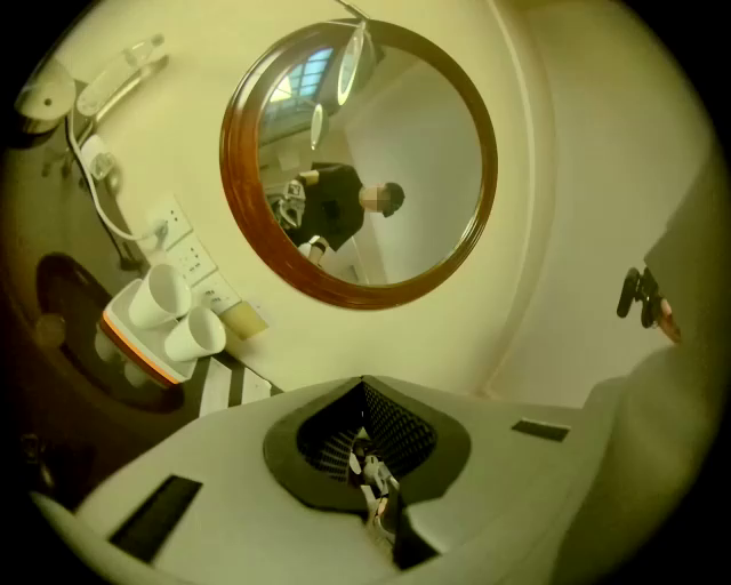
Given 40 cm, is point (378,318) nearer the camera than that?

no

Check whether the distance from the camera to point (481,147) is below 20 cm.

no

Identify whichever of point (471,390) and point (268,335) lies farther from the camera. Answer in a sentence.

Measured from the camera, the farther of point (471,390) and point (268,335) is point (471,390).

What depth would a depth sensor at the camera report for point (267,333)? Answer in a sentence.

Seen from the camera, point (267,333) lies at a depth of 43.2 cm.

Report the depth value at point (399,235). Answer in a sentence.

Point (399,235) has a depth from the camera of 45.1 cm.

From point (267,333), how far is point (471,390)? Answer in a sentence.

As the crow flies, point (267,333) to point (471,390) is 254.2 cm.

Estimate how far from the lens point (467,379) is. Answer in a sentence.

The scene depth at point (467,379) is 149.3 cm.

